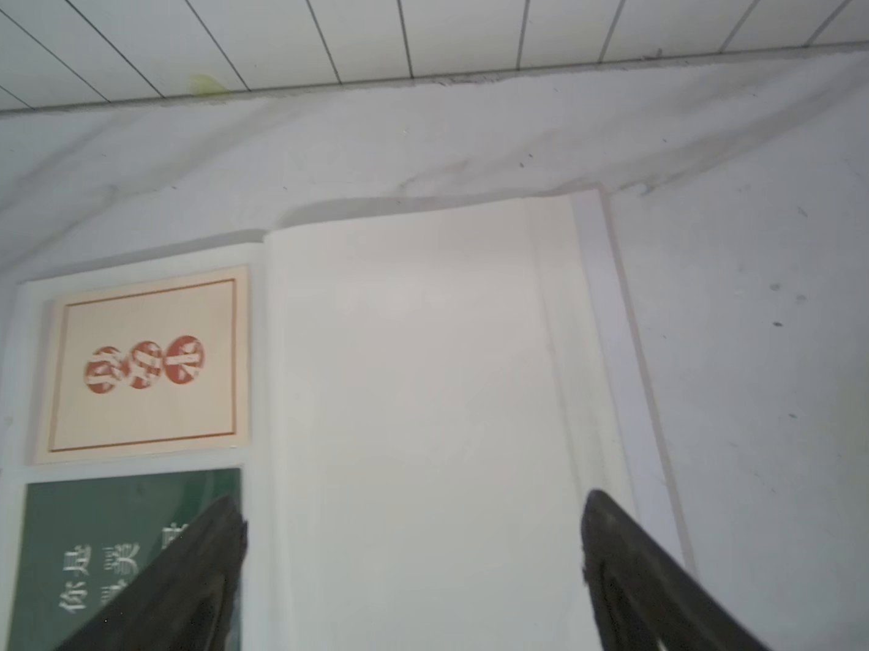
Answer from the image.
Q: Tell me the up/down offset of the green card relative to the end effector's line of sight in the wrist image. (in mm)
A: down by 143 mm
Q: Determine the axial distance between the fingertips and the green card. (in mm)
A: about 96 mm
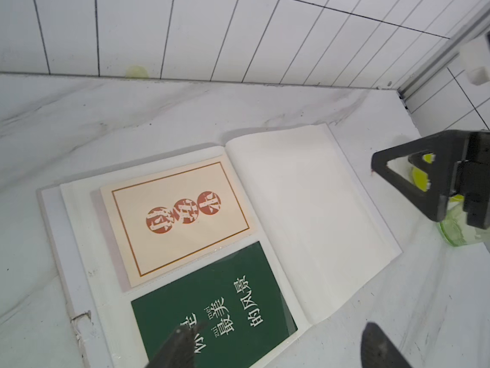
Q: Determine the axial distance between the fingertips and the green card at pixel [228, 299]. (in mm)
A: about 149 mm
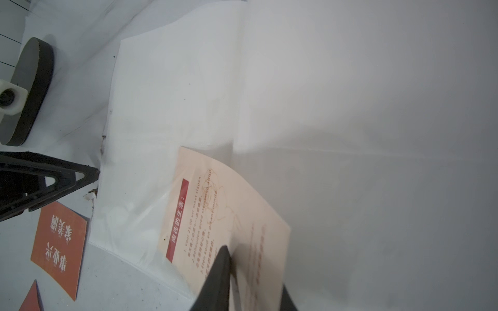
Q: Determine the axial distance between the fingertips and the orange card at pixel [61, 230]. (in mm)
A: about 121 mm
